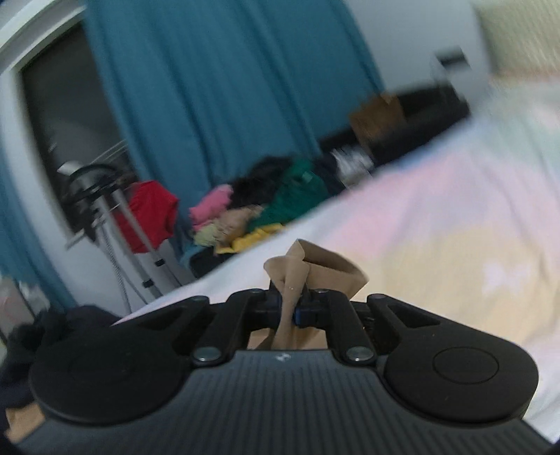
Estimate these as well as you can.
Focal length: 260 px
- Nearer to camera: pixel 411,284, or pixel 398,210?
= pixel 411,284
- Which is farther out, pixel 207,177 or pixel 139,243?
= pixel 207,177
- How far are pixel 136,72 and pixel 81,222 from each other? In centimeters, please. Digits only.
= 104.4
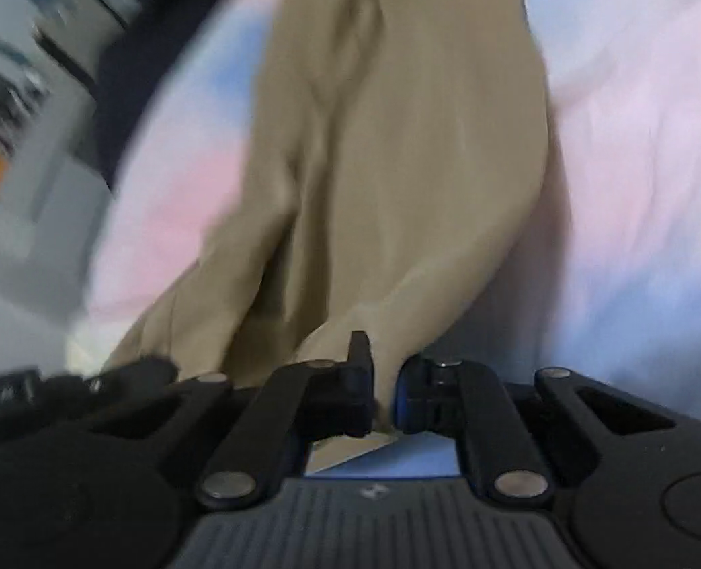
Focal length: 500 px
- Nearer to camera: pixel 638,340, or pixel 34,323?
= pixel 638,340
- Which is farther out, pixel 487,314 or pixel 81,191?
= pixel 81,191
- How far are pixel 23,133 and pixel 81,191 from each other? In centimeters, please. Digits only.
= 25.8
